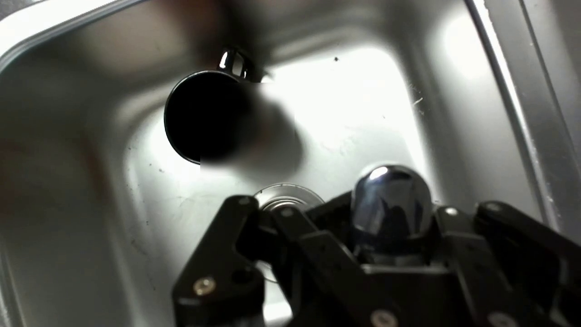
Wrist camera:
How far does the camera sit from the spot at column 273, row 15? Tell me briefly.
Close to 352 mm.

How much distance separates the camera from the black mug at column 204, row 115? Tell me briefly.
About 308 mm.

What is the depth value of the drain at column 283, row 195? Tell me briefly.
It's roughly 402 mm from the lens.

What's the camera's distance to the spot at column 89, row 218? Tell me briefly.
It's about 372 mm away.

